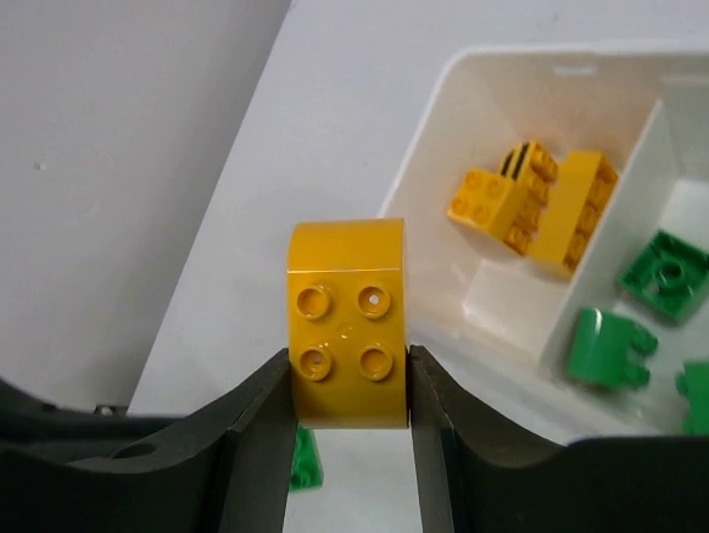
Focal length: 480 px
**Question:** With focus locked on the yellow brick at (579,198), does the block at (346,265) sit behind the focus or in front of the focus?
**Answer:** in front of the focus

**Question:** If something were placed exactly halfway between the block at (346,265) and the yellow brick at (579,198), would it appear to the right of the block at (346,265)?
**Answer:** yes

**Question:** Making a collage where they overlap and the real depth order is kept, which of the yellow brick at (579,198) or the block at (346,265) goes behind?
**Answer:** the yellow brick

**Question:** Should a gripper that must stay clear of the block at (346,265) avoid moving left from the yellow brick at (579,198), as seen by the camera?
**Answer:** yes

